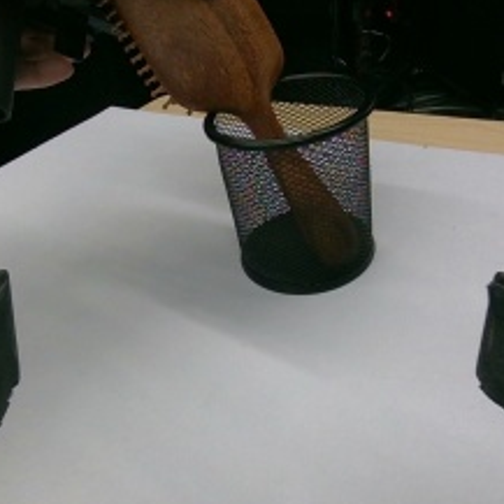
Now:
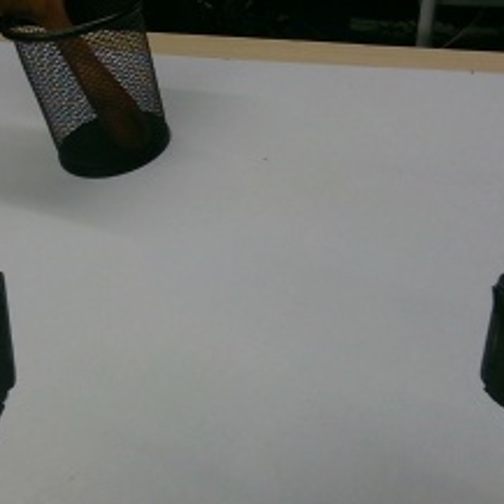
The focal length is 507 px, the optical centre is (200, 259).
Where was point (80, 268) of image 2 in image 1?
[285, 424]
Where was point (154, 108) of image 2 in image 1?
[364, 220]
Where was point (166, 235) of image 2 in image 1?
[392, 391]
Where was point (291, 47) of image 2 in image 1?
[494, 131]
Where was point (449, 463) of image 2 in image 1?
out of view
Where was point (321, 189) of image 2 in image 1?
out of view
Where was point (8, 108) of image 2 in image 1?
[175, 191]
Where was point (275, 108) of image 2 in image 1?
out of view
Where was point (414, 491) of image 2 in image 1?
out of view
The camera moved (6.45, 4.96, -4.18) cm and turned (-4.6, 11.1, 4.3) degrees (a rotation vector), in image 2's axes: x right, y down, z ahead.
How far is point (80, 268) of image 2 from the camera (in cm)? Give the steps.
Match in image 1: (285, 424)
Lens distortion: small
Without the rotation = (285, 424) rotated by (4.6, -11.1, -4.3) degrees = (195, 375)
Disparity in x = 195 - 80 = 115 px
Pixels from centre = 195 - 200 = -5 px
Depth = (focal length * move right - pixels from centre * move ahead) / disparity = (507 * 6.45 - (-5) * (-4.18)) / 115 = (3270.15 - 20.9) / 115 = 3249.25 / 115 = 28.3 cm
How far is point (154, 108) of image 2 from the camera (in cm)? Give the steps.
Match in image 1: (364, 220)
Lens distortion: small
Without the rotation = (364, 220) rotated by (4.6, -11.1, -4.3) degrees = (257, 173)
Disparity in x = 257 - 154 = 103 px
Pixels from centre = 257 - 200 = 57 px
Depth = (focal length * move right - pixels from centre * move ahead) / disparity = (507 * 6.45 - 57 * (-4.18)) / 103 = (3270.15 - (-238.26)) / 103 = 3508.41 / 103 = 34.1 cm
